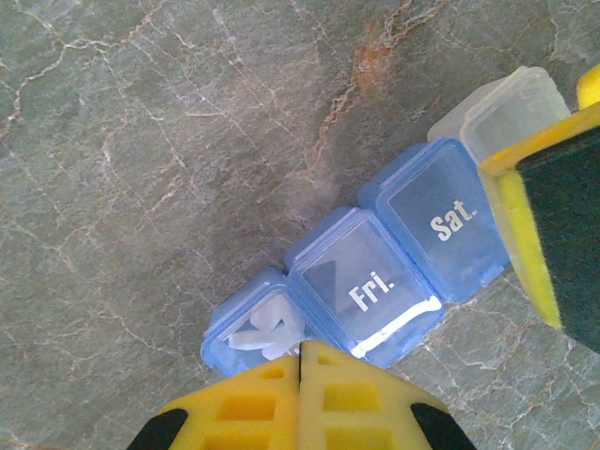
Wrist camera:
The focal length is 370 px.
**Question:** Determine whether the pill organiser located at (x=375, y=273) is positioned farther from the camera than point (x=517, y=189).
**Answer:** Yep.

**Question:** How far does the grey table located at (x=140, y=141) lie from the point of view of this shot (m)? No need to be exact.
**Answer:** I'd say 0.10 m.

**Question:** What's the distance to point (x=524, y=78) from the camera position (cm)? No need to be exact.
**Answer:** 10 cm from the camera.

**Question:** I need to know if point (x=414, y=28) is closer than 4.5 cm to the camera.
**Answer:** Nope.

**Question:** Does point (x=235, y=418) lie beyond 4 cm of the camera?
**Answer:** Yep.

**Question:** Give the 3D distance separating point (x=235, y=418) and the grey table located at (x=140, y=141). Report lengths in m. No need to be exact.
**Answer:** Around 0.08 m.

